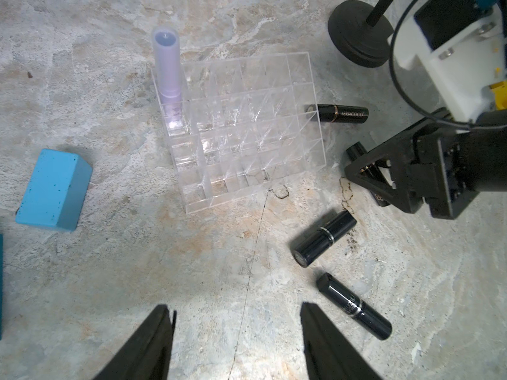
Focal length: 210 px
> If a camera held a short fixed distance away must tile images to capture a whole object, which of the organizer at (245, 139) or the blue block at (53, 198) would need fewer tiles?
the blue block
> When packing a bag, which of the blue block at (53, 198) or the organizer at (245, 139) is the bulkier item to fit in?
the organizer
